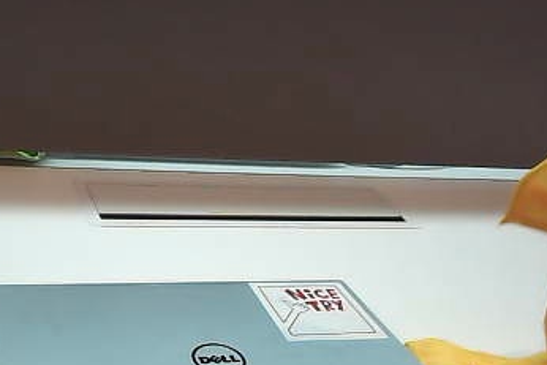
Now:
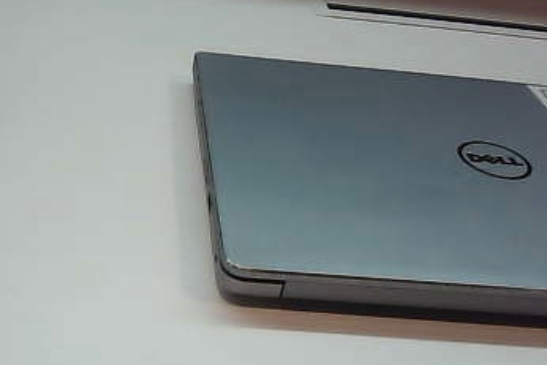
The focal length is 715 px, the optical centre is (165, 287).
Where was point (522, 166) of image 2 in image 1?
[239, 362]
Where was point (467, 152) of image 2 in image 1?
[198, 355]
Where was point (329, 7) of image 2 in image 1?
[100, 216]
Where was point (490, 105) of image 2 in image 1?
[219, 306]
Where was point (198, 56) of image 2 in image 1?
out of view
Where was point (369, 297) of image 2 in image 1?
out of view
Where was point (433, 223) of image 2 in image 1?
out of view
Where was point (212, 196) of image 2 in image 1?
out of view
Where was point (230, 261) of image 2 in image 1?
out of view
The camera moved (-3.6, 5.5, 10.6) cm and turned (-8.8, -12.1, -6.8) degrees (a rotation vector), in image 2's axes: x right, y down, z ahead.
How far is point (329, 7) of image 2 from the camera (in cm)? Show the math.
Match in image 1: (100, 216)
Lens distortion: small
Corrected for the turn = (100, 216) rotated by (8.8, 12.1, 6.8) degrees = (268, 103)
Disparity in y = 103 - 7 = 96 px
Pixels from centre = 103 - 287 = -184 px
Depth = (focal length · move down - pixels from centre · move ahead) / disparity = (715 · 5.5 - (-184) · 10.6) / 96 = (3932.5 - (-1950.4)) / 96 = 5882.9 / 96 = 61.3 cm
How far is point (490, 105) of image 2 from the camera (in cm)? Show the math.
Match in image 1: (219, 306)
Lens distortion: small
Corrected for the turn = (219, 306) rotated by (8.8, 12.1, 6.8) degrees = (381, 210)
Disparity in x = 381 - 490 = -109 px
Pixels from centre = 381 - 165 = 216 px
Depth = (focal length · move right - pixels from centre · move ahead) / disparity = (715 · (-3.6) - 216 · 10.6) / (-109) = (-2574 - 2289.6) / (-109) = -4863.6 / (-109) = 44.6 cm
